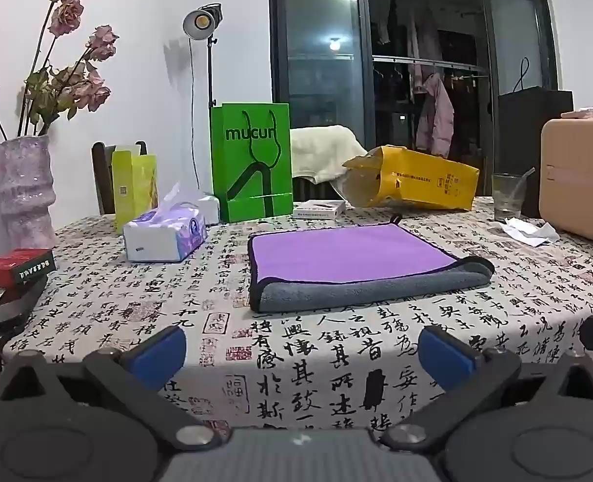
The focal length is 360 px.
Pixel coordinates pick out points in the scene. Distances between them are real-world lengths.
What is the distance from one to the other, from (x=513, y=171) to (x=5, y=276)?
1.11 meters

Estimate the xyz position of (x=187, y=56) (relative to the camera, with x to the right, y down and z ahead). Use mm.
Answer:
(-636, -1065, 1857)

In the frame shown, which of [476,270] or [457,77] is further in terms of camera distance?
[457,77]

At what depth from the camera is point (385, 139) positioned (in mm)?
3508

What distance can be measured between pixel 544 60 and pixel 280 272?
10.071 feet

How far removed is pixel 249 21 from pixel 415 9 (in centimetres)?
206.8

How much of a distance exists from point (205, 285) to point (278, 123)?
498mm

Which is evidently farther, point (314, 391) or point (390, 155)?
point (390, 155)

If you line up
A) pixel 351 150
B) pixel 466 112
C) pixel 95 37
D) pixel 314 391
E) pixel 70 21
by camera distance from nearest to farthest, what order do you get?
1. pixel 314 391
2. pixel 70 21
3. pixel 95 37
4. pixel 351 150
5. pixel 466 112

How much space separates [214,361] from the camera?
28.1 centimetres

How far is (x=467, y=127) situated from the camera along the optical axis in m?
3.44

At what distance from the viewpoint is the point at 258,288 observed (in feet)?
1.19

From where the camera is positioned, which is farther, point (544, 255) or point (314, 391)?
point (544, 255)

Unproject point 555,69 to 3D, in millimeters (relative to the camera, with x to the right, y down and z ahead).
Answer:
(2114, -1407, 2171)

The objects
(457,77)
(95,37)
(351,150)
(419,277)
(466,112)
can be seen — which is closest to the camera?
(419,277)

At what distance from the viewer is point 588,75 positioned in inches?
84.49

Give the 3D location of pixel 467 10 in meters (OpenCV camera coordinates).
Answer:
(1.837, -2.491, 3.028)

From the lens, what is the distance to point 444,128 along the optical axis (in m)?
2.71

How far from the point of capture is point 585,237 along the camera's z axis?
537 millimetres

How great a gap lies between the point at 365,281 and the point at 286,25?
228.3 centimetres

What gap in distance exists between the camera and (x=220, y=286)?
0.44 metres

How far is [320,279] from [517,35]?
2.96m

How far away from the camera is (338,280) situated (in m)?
0.43
